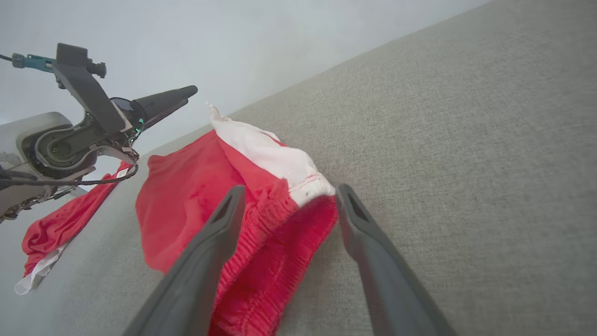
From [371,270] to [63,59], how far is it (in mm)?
325

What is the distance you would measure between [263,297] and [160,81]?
671 millimetres

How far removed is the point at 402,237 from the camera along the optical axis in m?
0.13

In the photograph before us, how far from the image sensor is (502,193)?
0.386 ft

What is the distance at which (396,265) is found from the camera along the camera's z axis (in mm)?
68

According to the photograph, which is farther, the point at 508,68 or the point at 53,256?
the point at 53,256

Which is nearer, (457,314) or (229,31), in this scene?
(457,314)

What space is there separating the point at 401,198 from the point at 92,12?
2.449ft

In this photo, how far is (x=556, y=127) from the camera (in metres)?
0.12

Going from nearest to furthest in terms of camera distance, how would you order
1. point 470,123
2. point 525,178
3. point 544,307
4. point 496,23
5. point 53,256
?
point 544,307 → point 525,178 → point 470,123 → point 496,23 → point 53,256

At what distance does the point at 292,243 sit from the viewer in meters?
0.14

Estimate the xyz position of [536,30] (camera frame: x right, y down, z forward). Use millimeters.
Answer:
(195, -129, 177)

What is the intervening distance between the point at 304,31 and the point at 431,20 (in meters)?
0.23

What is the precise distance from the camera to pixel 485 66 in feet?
0.58

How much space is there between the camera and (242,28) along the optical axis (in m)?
0.46

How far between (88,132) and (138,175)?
255mm

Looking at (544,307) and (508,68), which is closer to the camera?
(544,307)

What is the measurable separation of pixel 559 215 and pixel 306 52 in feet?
1.60

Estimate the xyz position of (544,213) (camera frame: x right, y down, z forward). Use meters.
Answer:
(0.116, 0.013, 0.104)

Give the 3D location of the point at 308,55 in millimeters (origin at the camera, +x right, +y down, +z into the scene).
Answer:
(18, -276, 479)

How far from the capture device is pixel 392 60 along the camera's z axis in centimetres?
25.3

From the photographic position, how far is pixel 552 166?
113mm

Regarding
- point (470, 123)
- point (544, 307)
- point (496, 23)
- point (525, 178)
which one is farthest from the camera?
point (496, 23)
